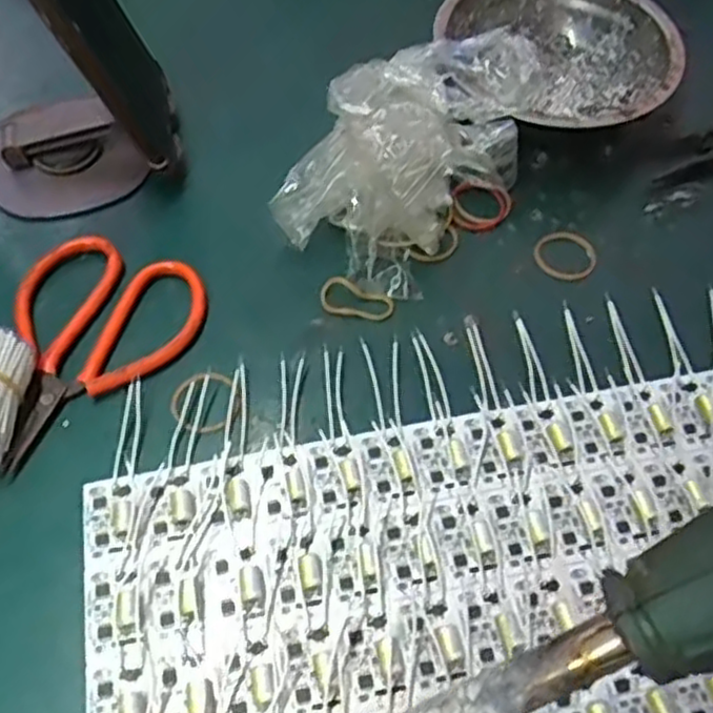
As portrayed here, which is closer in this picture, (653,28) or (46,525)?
(46,525)

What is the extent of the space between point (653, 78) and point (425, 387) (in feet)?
0.672

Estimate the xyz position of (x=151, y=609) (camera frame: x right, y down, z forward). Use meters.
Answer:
(-0.076, 0.093, 0.271)

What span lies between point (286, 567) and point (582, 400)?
143mm

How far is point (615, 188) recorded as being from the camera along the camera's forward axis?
380mm

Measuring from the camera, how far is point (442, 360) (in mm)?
329

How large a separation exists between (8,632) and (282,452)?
12.0 centimetres

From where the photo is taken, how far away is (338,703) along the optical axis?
0.841 ft

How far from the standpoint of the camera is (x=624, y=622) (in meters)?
0.173

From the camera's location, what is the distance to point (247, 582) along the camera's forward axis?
10.67 inches

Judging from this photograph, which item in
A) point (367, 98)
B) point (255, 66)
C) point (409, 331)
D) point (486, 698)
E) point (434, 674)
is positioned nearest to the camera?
point (486, 698)

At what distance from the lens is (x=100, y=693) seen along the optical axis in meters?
0.258

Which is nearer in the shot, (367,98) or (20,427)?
(20,427)

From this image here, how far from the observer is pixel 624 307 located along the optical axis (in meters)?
0.337

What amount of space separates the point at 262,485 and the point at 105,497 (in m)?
0.062

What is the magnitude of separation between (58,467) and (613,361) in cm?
24.1

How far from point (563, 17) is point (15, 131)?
0.988ft

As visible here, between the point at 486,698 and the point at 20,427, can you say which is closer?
the point at 486,698

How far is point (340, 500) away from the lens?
0.296 metres

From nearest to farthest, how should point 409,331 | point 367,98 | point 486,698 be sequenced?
1. point 486,698
2. point 409,331
3. point 367,98

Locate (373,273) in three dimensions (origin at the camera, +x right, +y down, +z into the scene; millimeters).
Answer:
(8, -39, 351)

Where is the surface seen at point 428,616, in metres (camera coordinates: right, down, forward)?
(0.027, 0.096, 0.272)

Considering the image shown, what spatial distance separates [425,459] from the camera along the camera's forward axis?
306 millimetres
